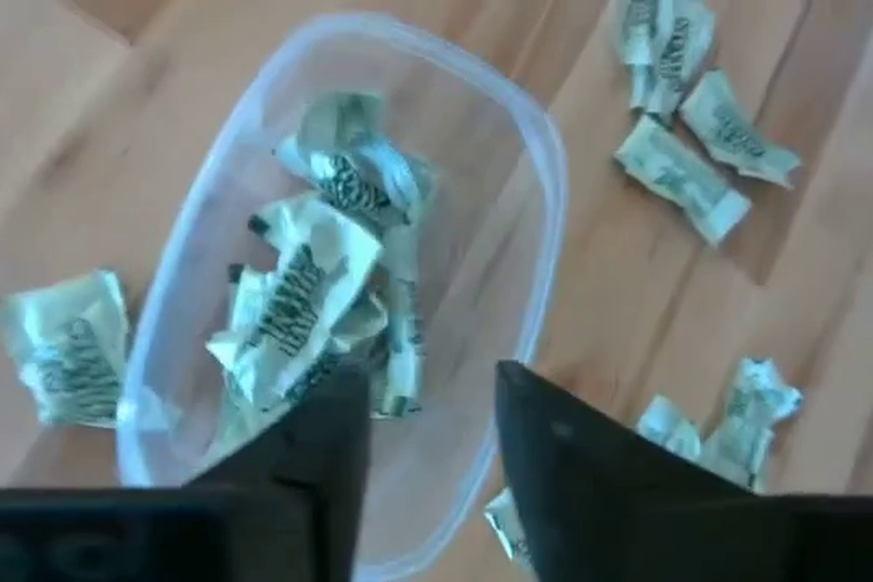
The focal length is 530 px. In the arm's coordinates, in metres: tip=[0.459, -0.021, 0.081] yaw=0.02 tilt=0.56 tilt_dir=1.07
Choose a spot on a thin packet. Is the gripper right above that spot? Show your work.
Thin packet: pixel (62, 318)
Where the gripper would land: (357, 379)
Gap right in the image ≈ -0.091 m
Gap up in the image ≈ 0.018 m
Image right, in the arm's axes = (cos(yaw), sin(yaw)) = (cos(0.02), sin(0.02)) = (1.000, 0.020)
Image up, in the arm's axes = (-sin(yaw), cos(yaw)) = (-0.020, 1.000)
Move = gap right × image right + gap up × image up = -0.091 × (1.000, 0.020) + 0.018 × (-0.020, 1.000) = (-0.091, 0.016) m
New position = tip + move = (0.459, -0.021) + (-0.091, 0.016) = (0.368, -0.005) m
Distance to move = √((-0.091)² + 0.016²) = 0.092 m
Lined up (within 0.02 m)? 0.092 ≥ 0.02, so no
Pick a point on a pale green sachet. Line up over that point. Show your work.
Pale green sachet: pixel (715, 115)
Where the gripper would land: (357, 379)
Gap right in the image ≈ 0.157 m
Gap up in the image ≈ 0.114 m
Image right, in the arm's axes = (cos(yaw), sin(yaw)) = (cos(0.02), sin(0.02)) = (1.000, 0.020)
Image up, in the arm's axes = (-sin(yaw), cos(yaw)) = (-0.020, 1.000)
Move = gap right × image right + gap up × image up = 0.157 × (1.000, 0.020) + 0.114 × (-0.020, 1.000) = (0.155, 0.117) m
New position = tip + move = (0.459, -0.021) + (0.155, 0.117) = (0.614, 0.096) m
Distance to move = √(0.155² + 0.117²) = 0.194 m
Lined up already (within 0.02 m)? 0.194 ≥ 0.02, so no
